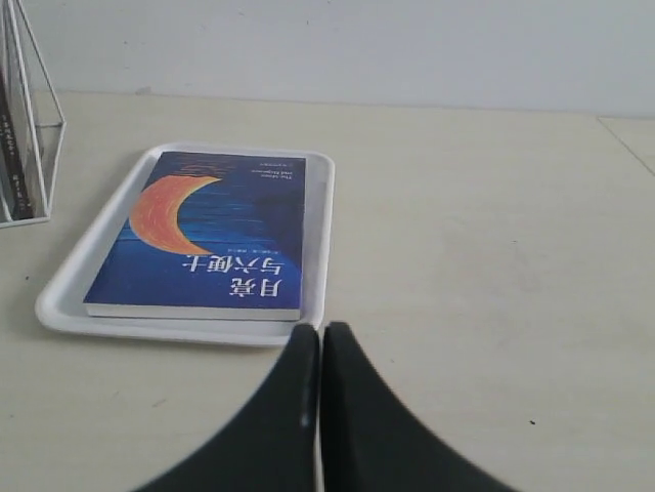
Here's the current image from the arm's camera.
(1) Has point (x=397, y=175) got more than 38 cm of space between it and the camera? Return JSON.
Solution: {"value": true}
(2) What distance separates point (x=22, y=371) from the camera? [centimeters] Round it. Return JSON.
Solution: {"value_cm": 31}
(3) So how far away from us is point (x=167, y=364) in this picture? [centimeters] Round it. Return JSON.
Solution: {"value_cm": 32}
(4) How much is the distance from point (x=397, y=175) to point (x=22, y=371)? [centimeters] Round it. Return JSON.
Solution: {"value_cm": 36}
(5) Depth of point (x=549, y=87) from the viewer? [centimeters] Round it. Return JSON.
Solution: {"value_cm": 65}
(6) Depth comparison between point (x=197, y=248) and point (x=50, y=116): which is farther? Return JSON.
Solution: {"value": "point (x=50, y=116)"}
